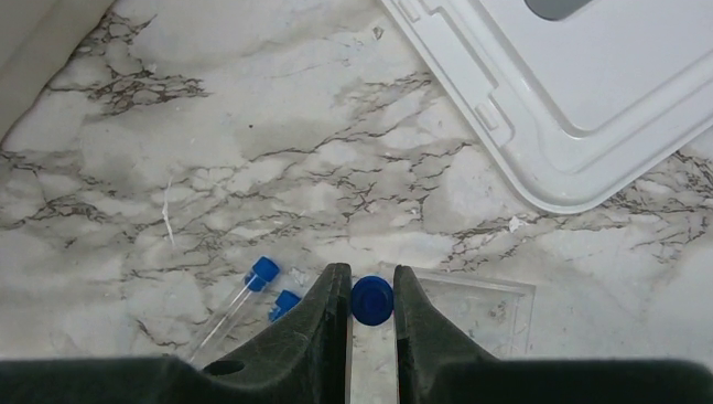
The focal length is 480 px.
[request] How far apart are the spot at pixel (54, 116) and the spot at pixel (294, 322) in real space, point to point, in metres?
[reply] 0.259 m
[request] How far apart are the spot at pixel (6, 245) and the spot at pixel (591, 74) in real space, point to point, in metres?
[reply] 0.338 m
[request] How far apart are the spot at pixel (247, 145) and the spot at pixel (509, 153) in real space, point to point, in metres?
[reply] 0.145 m
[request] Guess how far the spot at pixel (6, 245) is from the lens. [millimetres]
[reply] 281 mm
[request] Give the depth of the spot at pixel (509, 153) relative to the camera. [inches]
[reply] 9.7 in
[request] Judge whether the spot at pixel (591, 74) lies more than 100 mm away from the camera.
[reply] yep
